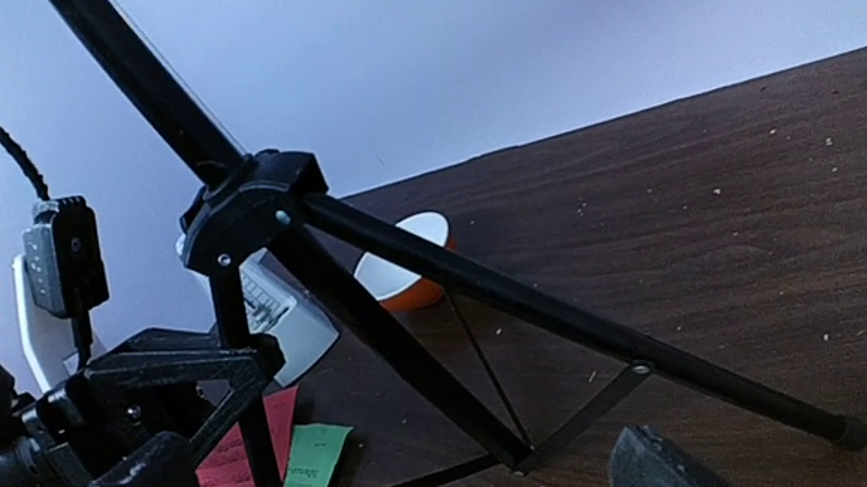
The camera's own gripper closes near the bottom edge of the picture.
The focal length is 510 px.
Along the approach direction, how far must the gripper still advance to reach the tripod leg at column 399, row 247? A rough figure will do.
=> 4 inches.
